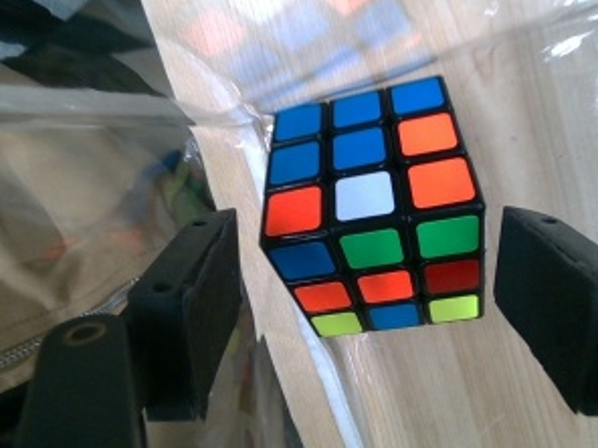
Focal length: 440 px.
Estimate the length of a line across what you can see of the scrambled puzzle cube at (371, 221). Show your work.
Real size ≈ 7.9 cm
Edge pixels: (351, 97), (390, 328)
Size in the image = √((390 - 351)² + (328 - 97)²) = 234 px
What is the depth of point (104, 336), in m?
0.062
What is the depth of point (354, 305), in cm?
13.6
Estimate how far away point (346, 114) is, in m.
0.151
